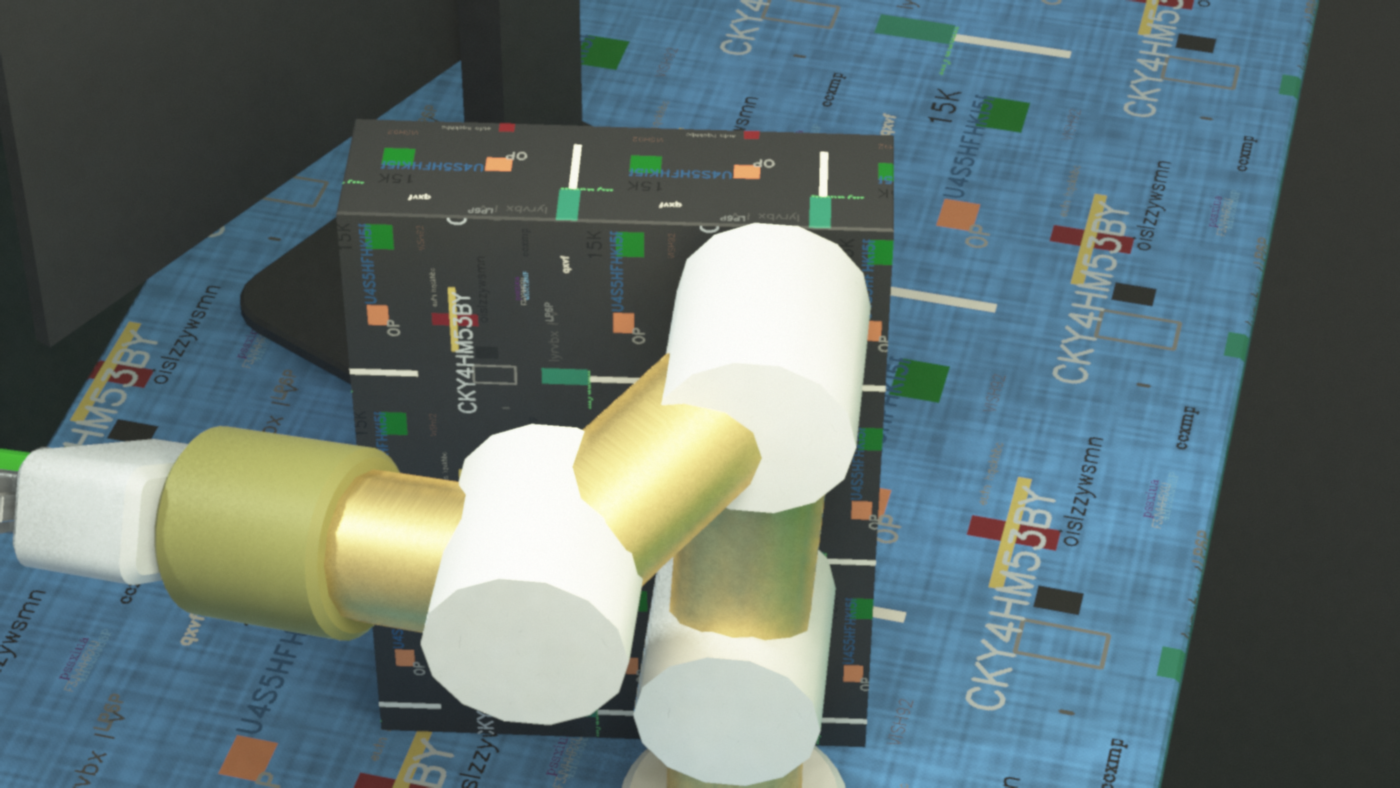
Find the distance between the point at (417, 590) and the camera.
Approx. 1.11m.
What depth does the camera see the point at (360, 23) at?
Approx. 1.42m.
How far back from the lens is the point at (926, 745)?
Approx. 1.37m.
Would you say the point at (464, 618) or the point at (834, 627) is farther from the camera?
The point at (834, 627).
distance from the point at (926, 745) to the point at (834, 627)?
Approx. 0.08m.
